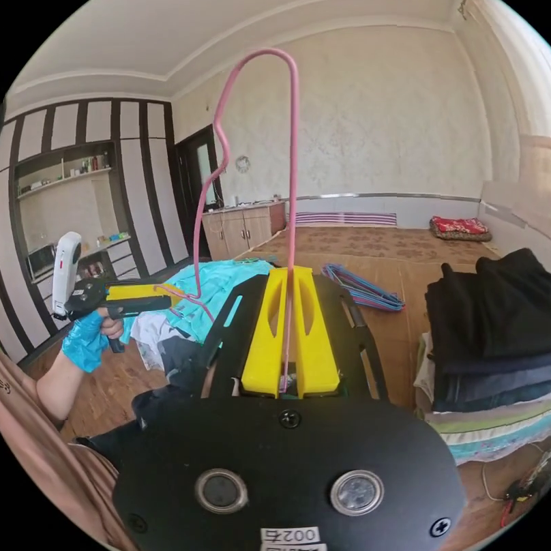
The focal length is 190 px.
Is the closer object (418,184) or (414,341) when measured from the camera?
(414,341)

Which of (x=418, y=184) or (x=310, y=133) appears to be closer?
(x=418, y=184)

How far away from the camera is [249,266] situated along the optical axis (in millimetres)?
1072

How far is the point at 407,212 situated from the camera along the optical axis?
194.5 centimetres

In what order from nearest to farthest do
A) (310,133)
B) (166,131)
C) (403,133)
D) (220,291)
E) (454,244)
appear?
(220,291) → (454,244) → (403,133) → (310,133) → (166,131)

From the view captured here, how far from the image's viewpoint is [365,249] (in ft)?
4.897

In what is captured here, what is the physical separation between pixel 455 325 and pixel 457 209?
247.6cm

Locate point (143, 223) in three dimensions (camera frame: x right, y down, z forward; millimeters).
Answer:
(-2546, -966, 3095)

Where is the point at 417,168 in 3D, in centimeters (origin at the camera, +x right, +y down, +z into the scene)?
(169.1, -128.7, 167.5)

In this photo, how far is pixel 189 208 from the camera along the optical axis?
371.7 centimetres

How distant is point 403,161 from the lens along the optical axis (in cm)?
172.6

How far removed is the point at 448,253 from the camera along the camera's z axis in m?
1.163

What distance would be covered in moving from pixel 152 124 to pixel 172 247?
2.707 metres

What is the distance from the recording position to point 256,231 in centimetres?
260.6

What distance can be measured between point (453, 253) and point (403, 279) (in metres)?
0.778

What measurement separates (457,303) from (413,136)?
8.143ft

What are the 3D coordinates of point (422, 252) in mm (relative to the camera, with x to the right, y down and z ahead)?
(1196, -180, 1261)

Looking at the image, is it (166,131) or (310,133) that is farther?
(166,131)

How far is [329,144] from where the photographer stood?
2.082 metres

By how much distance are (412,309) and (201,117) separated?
4296mm

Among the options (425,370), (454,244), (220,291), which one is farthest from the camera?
(454,244)

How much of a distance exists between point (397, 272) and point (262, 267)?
2.729ft

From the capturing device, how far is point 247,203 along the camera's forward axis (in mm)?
2985
